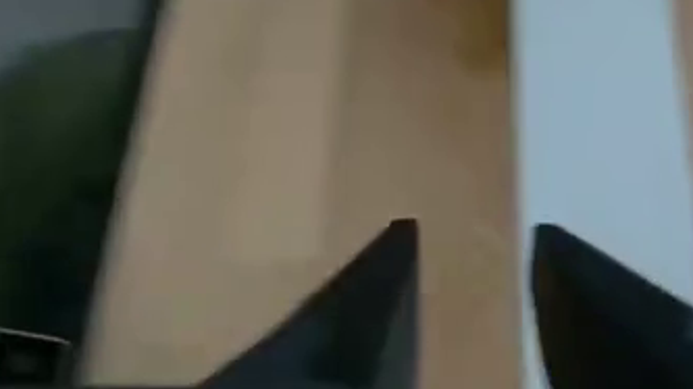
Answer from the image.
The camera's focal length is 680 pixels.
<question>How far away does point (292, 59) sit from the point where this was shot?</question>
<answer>35.9 cm.</answer>
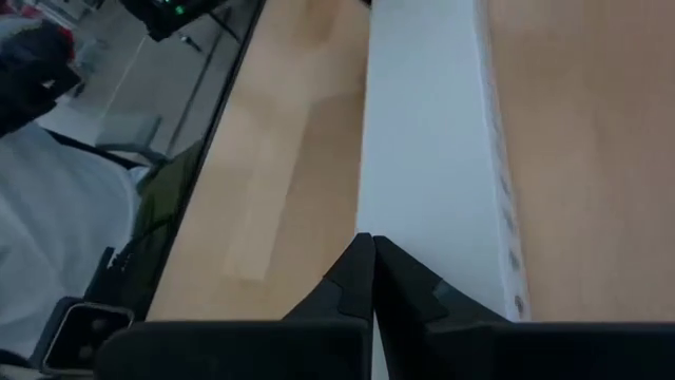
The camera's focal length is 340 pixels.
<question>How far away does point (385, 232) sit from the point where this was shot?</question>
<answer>11.3 cm.</answer>
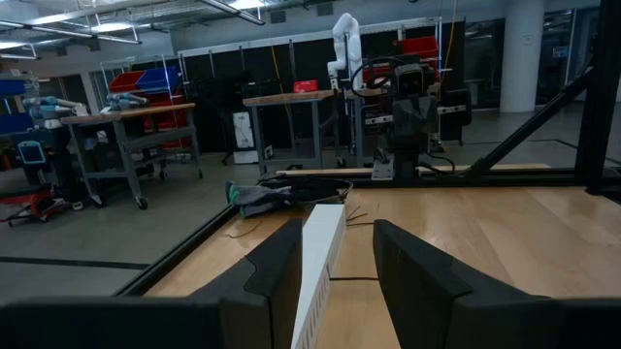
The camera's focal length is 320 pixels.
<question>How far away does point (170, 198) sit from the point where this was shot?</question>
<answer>314.1 cm.</answer>
